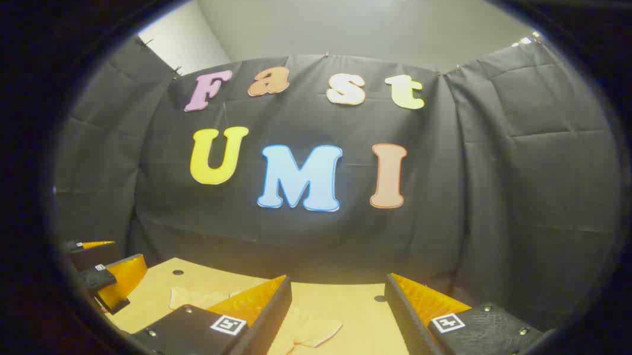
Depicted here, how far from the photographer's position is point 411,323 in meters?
0.060

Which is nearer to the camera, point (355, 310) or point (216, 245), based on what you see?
point (355, 310)

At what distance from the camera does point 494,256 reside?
0.391 meters

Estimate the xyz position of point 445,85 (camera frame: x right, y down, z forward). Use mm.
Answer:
(460, -416, 512)

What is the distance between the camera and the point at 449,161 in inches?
20.95

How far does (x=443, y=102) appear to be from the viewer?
51.8 centimetres

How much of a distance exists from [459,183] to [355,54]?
631 mm

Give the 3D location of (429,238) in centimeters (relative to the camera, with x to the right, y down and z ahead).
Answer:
(38.0, 22.7, 52.8)

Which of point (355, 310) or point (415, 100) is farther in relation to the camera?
point (415, 100)

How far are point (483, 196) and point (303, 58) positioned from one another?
84.8 centimetres

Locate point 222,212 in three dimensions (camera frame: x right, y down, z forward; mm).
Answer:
(-313, 120, 565)

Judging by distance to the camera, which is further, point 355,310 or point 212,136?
point 212,136

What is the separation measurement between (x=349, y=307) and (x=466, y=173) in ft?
1.975

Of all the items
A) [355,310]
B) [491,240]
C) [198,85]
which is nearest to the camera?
[355,310]

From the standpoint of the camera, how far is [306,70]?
552mm

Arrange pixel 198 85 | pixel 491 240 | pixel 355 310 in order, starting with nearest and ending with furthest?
1. pixel 355 310
2. pixel 491 240
3. pixel 198 85

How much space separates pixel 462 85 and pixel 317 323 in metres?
0.914

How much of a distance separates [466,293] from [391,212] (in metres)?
0.498

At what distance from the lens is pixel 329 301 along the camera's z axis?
0.329 m

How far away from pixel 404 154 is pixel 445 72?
0.455 meters

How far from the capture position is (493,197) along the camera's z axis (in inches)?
18.23

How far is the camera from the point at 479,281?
15.35 inches

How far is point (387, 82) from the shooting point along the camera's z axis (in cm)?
52.9
